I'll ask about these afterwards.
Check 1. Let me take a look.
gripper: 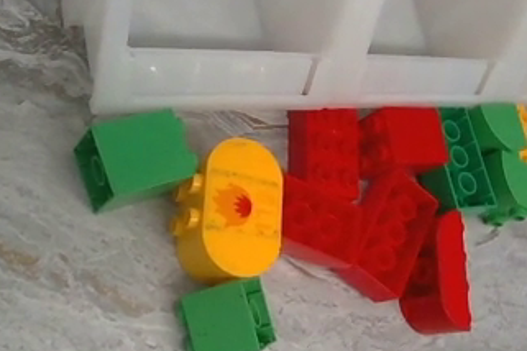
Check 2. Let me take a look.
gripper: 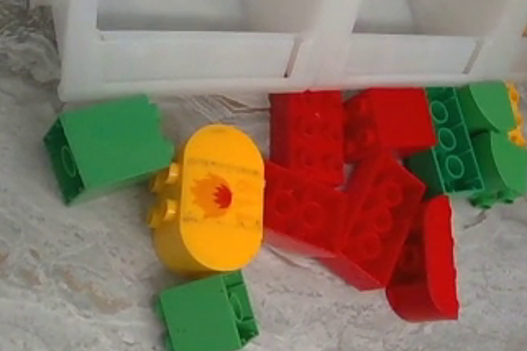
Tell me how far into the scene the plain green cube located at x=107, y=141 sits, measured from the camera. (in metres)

0.252

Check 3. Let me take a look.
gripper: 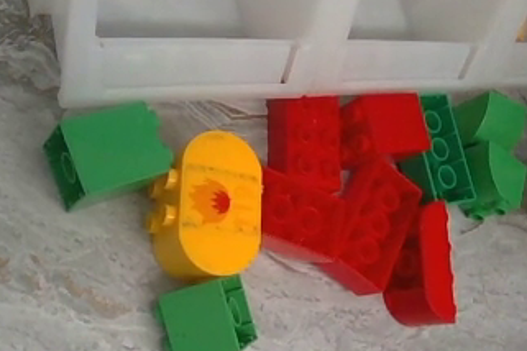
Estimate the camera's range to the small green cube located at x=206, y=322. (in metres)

0.266

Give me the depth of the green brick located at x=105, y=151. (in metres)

0.255

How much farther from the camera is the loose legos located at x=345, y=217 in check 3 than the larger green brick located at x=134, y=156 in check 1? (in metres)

0.047

